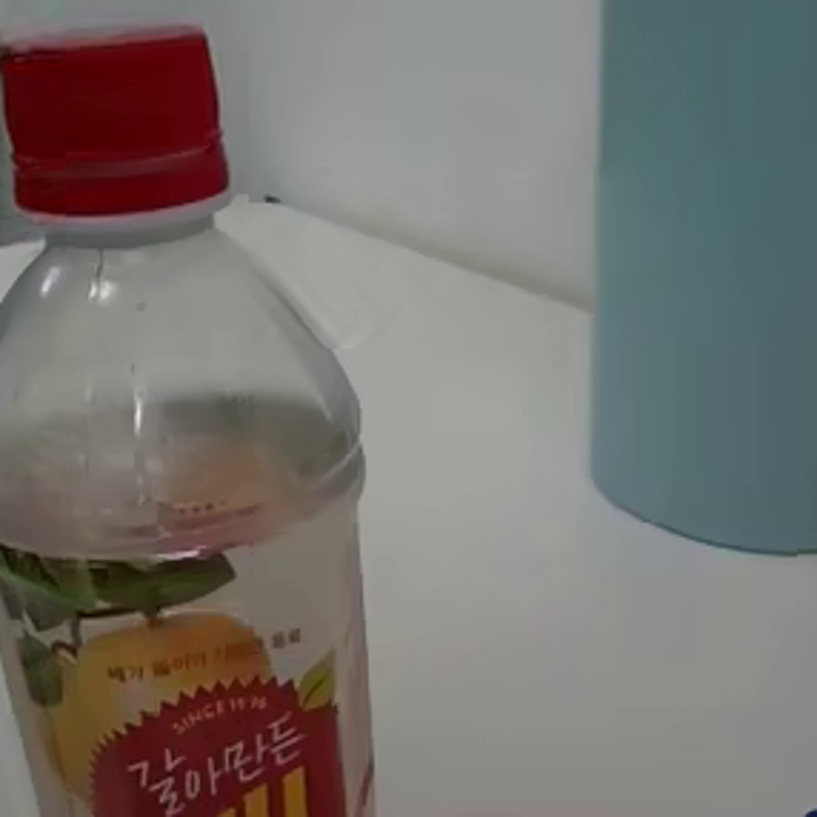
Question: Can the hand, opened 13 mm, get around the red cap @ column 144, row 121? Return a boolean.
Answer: false

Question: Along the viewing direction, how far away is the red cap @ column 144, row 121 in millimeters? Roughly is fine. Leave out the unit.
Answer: 152

